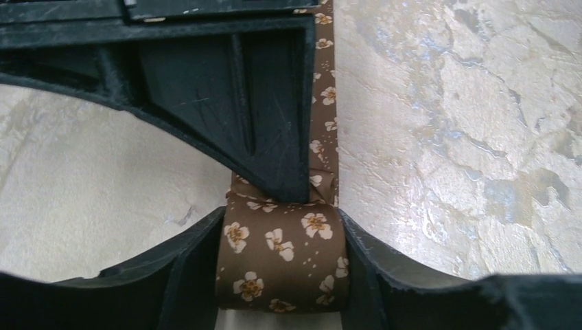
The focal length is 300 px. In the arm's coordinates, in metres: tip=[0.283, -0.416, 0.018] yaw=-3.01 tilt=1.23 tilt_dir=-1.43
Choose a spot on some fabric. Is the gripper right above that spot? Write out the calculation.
Fabric: pixel (281, 267)
Spot straight below the gripper: (280, 215)
Offset right in the image ≈ 0.004 m
Offset up in the image ≈ -0.027 m
Image right, in the arm's axes = (cos(yaw), sin(yaw)) = (cos(-3.01), sin(-3.01)) = (-0.991, -0.131)
Image up, in the arm's axes = (-sin(yaw), cos(yaw)) = (0.131, -0.991)
Move = offset right × image right + offset up × image up = 0.004 × (-0.991, -0.131) + (-0.027) × (0.131, -0.991) = (-0.008, 0.026) m
New position = tip + move = (0.283, -0.416) + (-0.008, 0.026) = (0.275, -0.390) m
Distance to move = √((-0.008)² + 0.026²) = 0.027 m
Lined up (within 0.02 m)? 0.027 ≥ 0.02, so no
